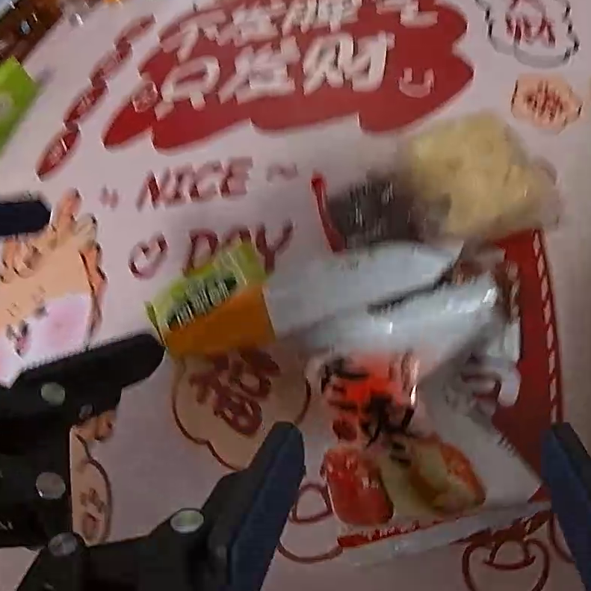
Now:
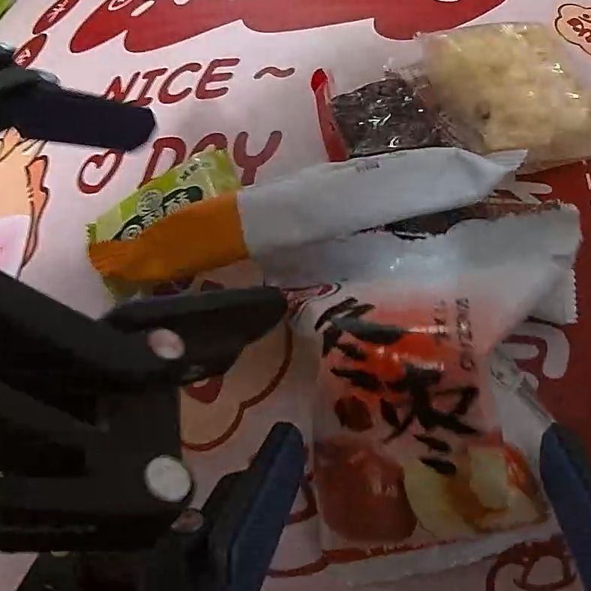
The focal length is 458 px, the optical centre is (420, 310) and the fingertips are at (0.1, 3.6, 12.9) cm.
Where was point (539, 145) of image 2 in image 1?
[487, 225]
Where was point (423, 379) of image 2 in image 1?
[381, 402]
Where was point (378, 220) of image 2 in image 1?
[360, 304]
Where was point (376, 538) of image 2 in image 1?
[369, 524]
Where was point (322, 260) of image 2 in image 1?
[323, 332]
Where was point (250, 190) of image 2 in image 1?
[271, 281]
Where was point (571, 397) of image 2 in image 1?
[520, 418]
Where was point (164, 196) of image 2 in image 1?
[207, 283]
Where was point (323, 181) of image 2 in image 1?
[321, 275]
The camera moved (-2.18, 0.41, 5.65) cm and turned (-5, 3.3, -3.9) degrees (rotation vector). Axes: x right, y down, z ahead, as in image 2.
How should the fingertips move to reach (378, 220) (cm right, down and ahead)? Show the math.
Match in image 1: (360, 304)
Lens distortion: small
Corrected for the turn = (360, 304) rotated by (5, -3.3, 3.9) degrees = (334, 259)
Disparity in x = 334 - 378 = -44 px
Pixels from centre = 334 - 420 = -86 px
Depth = (focal length * move right - pixels from centre * move ahead) / disparity = (458 * (-2.18) - (-86) * 5.65) / (-44) = (-998.44 - (-485.9)) / (-44) = -512.54 / (-44) = 11.6 cm
Right of the camera = (x - centre x) * depth / focal length = (378 - 420) * 11.6 / 458 = -1.1 cm
Down from the camera = (y - centre y) * depth / focal length = (220 - 310) * 11.6 / 458 = -2.3 cm
Offset = (right, down, depth) - fingertips = (-1.1, -2.3, 11.6) - (0.1, 3.6, 12.9) = (-1.2, -5.9, -1.3) cm
Is that point where the fingertips would close? no
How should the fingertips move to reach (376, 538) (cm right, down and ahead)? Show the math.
Match in image 1: (369, 524)
Lens distortion: noticeable, but triangulation still works here
Corrected for the turn = (369, 524) rotated by (5, -3.3, 3.9) degrees = (332, 474)
Disparity in y = 474 - 538 = -64 px
Pixels from centre = 474 - 310 = 164 px
Depth = (focal length * move down - pixels from centre * move ahead) / disparity = (458 * 0.41 - 164 * 5.65) / (-64) = (187.78 - 926.6) / (-64) = -738.82 / (-64) = 11.5 cm
Right of the camera ~ -1.2 cm
Down from the camera ~ 6.3 cm
Offset = (right, down, depth) - fingertips = (-1.2, 6.3, 11.5) - (0.1, 3.6, 12.9) = (-1.3, 2.7, -1.4) cm
Is that point where the fingertips would close? no
